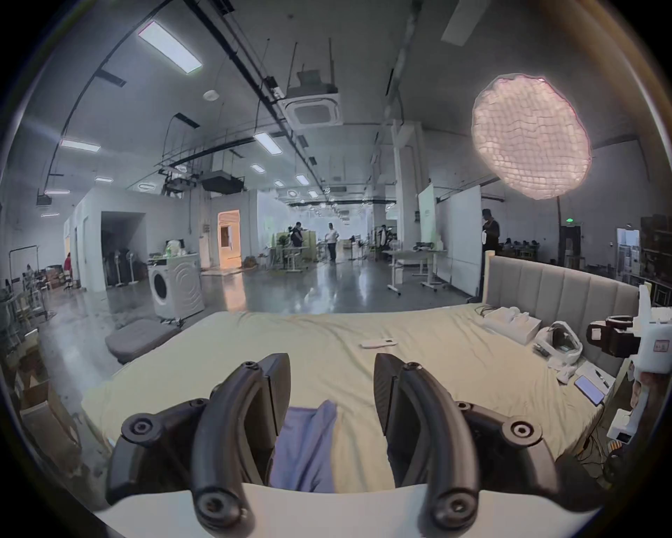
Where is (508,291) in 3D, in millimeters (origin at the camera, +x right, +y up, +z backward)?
(1083, -133, -936)

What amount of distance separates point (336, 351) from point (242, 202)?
296.74 inches

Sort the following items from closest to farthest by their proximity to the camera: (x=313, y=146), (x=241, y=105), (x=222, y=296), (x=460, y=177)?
1. (x=222, y=296)
2. (x=241, y=105)
3. (x=460, y=177)
4. (x=313, y=146)

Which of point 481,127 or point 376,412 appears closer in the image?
point 376,412

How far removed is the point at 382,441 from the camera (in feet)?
1.138

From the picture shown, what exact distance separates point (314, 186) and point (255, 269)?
3.841 metres

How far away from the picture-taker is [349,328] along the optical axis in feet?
3.347

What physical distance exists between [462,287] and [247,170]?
8.125 meters

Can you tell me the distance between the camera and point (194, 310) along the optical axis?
2.268 m

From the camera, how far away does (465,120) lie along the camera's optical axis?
4.364 m

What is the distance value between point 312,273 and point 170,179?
6.000 metres

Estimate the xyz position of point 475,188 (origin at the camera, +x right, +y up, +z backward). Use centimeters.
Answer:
(213.3, 125.4, -239.5)

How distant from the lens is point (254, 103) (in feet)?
12.714

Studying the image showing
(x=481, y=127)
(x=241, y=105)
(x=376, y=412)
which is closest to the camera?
(x=376, y=412)

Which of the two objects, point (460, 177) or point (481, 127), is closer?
point (481, 127)

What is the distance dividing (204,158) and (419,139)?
771.0 cm

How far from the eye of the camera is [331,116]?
2.970 meters

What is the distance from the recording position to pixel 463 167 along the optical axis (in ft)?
19.420

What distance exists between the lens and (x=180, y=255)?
216.8cm

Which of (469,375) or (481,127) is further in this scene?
(481,127)

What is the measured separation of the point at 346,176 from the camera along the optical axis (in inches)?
287.92

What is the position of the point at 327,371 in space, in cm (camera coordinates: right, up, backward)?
(-3.1, -36.1, -64.8)

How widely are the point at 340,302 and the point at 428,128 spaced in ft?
22.406
